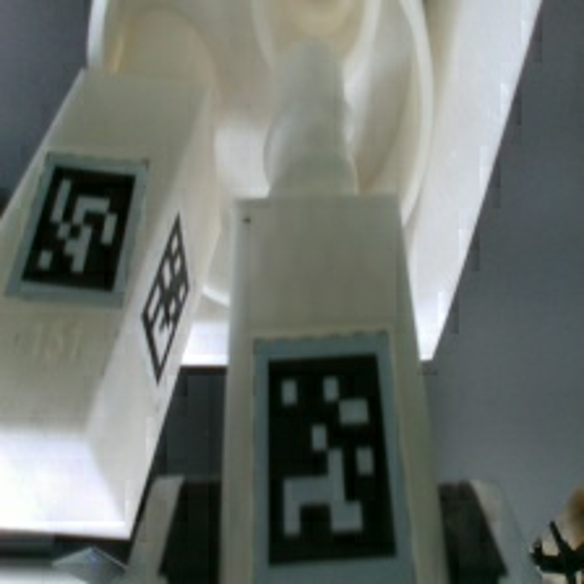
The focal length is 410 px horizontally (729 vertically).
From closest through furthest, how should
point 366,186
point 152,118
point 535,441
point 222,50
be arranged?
1. point 152,118
2. point 222,50
3. point 366,186
4. point 535,441

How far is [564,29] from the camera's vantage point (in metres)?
0.144

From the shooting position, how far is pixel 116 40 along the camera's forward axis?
0.402 feet

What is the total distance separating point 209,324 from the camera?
0.172 m

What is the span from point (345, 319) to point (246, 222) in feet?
0.075

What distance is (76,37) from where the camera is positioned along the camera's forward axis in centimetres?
14.6

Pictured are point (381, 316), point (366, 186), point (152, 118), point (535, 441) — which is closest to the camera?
point (381, 316)

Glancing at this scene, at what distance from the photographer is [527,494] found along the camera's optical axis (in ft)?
1.095

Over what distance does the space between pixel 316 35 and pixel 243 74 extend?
0.098 ft

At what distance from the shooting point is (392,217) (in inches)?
3.23

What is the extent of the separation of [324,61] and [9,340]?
0.253 feet

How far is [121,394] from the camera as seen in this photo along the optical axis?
0.306ft

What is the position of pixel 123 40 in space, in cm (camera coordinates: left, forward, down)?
(5.2, 12.5, -4.2)

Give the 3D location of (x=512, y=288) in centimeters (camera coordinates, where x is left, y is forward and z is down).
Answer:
(-10.9, 21.0, 0.0)

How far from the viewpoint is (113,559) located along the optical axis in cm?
30.9

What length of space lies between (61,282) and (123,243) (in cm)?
1.4

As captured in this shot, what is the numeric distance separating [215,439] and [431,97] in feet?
0.708

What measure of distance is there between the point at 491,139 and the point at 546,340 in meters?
0.138

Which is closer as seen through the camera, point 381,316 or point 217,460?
point 381,316

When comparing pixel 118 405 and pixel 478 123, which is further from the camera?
pixel 478 123

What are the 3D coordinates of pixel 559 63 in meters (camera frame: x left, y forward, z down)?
(-0.096, 0.150, -0.046)

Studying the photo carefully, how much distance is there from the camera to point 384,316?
77mm
